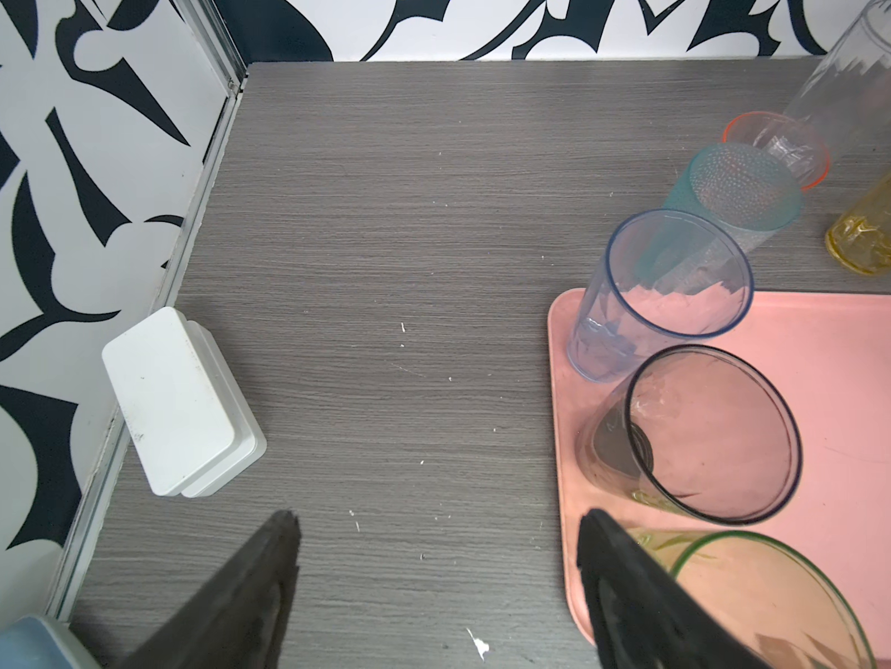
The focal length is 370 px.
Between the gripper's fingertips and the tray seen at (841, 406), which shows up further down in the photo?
The gripper's fingertips.
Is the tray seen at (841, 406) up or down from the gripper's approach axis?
Down.
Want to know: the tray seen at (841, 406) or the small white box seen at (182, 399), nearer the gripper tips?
The small white box.
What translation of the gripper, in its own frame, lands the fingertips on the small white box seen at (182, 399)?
Left 19.8 cm, down 9.8 cm and forward 18.0 cm.
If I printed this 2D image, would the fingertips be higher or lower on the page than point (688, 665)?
Higher.
